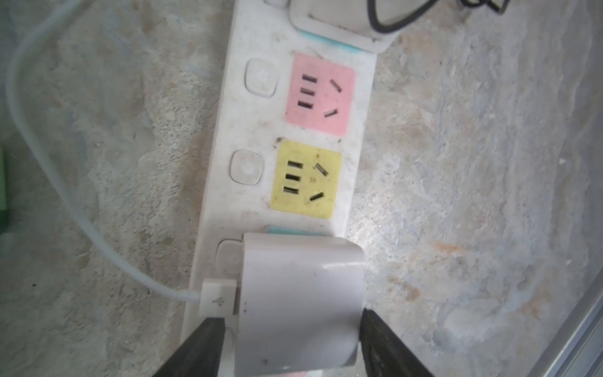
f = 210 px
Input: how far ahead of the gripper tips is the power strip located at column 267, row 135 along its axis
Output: approx. 4.2 cm
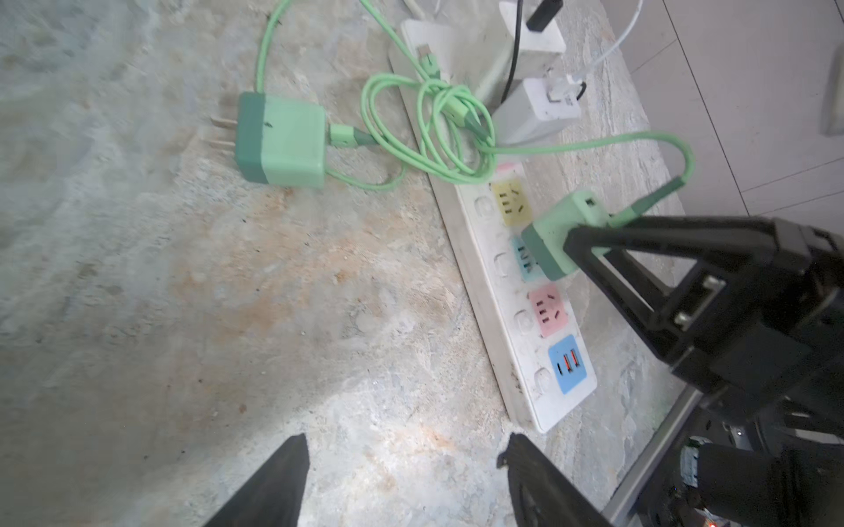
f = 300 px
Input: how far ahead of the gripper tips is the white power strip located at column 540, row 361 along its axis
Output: approx. 10.7 cm
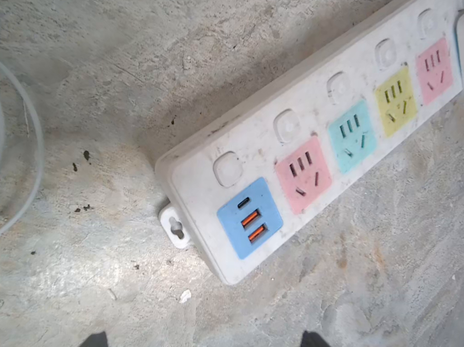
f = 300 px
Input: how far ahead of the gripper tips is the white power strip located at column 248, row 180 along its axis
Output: approx. 8.0 cm
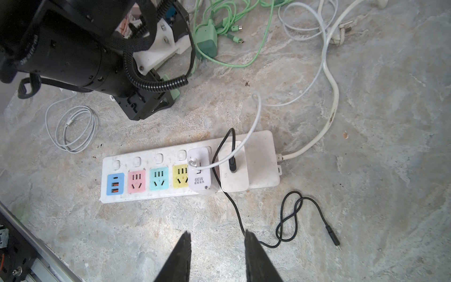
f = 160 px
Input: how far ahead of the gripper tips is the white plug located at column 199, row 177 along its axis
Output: approx. 9.5 cm
